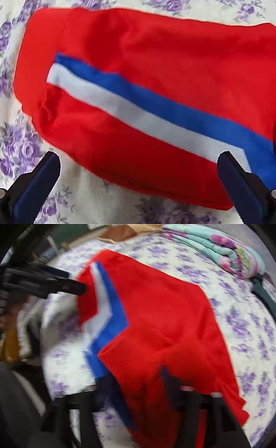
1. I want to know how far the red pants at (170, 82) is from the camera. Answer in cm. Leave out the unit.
16.7
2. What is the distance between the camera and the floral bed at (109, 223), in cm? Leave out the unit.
14.4
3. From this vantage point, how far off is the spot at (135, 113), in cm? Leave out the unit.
15.7
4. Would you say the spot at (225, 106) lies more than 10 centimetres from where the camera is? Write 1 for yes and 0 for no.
1
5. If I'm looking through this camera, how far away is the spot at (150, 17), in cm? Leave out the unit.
16.5
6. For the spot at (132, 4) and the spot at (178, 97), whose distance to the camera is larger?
spot at (132, 4)
